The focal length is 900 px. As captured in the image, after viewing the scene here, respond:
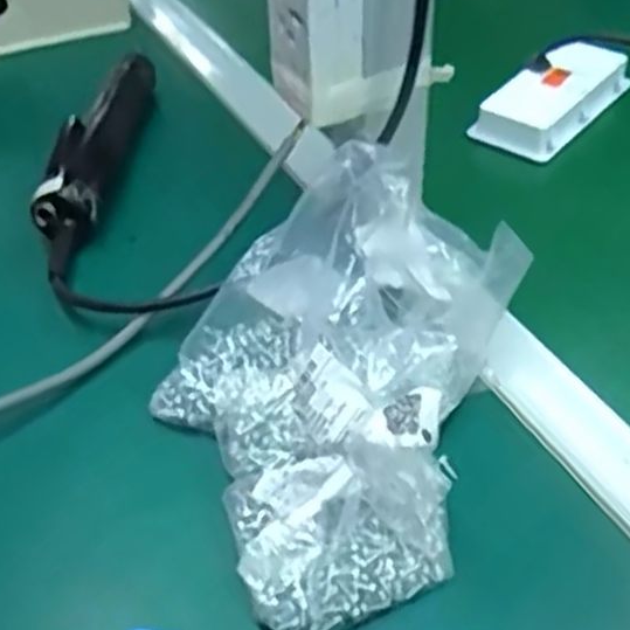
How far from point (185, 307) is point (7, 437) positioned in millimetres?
114

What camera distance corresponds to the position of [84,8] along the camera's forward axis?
791mm

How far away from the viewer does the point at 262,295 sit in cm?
48.5

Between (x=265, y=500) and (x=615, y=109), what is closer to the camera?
(x=265, y=500)

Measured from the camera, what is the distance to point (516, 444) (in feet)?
2.782

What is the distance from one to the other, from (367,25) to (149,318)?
19.4 cm

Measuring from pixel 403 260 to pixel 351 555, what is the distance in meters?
0.174

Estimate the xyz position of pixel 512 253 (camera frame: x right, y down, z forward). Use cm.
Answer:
(10.3, -3.2, 47.1)

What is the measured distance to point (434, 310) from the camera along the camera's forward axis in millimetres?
445

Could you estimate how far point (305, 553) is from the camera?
0.362 m

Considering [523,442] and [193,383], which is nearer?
[193,383]

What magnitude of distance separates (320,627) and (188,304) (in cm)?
20.3

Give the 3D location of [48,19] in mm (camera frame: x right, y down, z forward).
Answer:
(-233, -258, 788)

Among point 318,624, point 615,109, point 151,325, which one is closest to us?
point 318,624

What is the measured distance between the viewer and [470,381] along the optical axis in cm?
45.4

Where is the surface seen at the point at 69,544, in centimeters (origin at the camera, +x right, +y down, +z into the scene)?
(-13.1, 12.2, 48.5)

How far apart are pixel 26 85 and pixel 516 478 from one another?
0.559 metres

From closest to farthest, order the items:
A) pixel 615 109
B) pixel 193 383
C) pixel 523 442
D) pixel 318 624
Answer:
pixel 318 624, pixel 193 383, pixel 615 109, pixel 523 442

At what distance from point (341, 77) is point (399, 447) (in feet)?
0.686

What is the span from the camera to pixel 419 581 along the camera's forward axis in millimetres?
377

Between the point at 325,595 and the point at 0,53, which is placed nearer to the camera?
the point at 325,595

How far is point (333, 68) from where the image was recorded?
463mm

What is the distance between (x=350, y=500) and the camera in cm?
38.1
